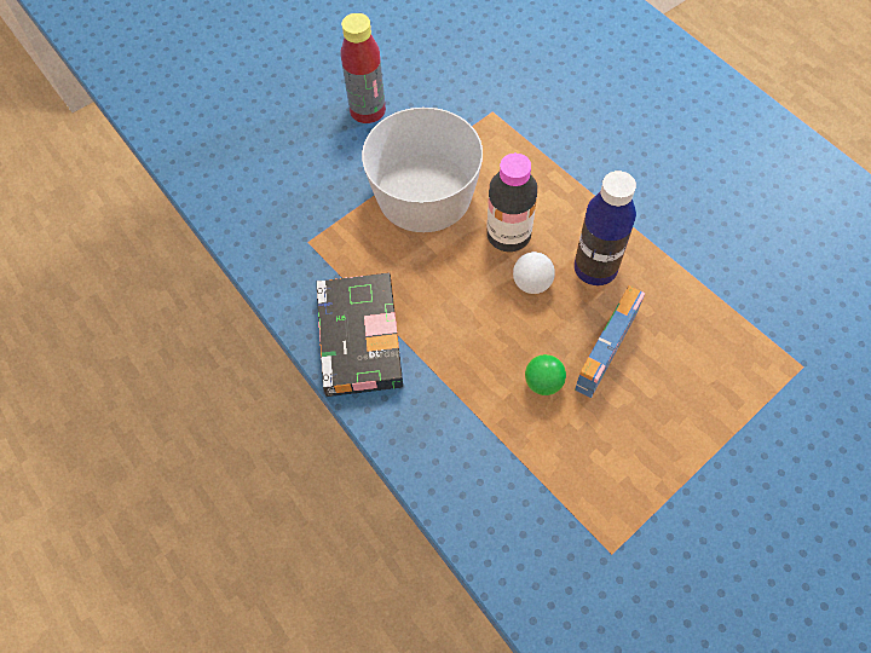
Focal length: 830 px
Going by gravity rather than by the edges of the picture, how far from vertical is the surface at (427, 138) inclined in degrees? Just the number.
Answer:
9
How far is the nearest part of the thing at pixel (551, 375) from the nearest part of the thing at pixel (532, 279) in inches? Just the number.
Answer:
2.9
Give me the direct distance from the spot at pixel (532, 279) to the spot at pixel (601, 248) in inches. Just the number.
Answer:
3.0
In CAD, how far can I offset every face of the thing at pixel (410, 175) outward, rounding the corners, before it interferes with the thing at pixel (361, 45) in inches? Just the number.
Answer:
2.3
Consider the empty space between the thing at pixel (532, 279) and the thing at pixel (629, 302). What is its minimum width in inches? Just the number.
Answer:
2.8
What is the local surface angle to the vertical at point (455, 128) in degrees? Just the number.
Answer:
8
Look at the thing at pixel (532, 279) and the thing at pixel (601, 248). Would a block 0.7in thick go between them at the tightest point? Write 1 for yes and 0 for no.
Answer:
1
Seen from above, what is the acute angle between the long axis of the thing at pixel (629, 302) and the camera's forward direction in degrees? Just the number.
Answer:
33
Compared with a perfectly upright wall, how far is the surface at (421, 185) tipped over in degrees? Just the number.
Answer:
90
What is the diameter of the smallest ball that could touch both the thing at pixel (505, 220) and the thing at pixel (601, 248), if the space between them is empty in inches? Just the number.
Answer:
2.1
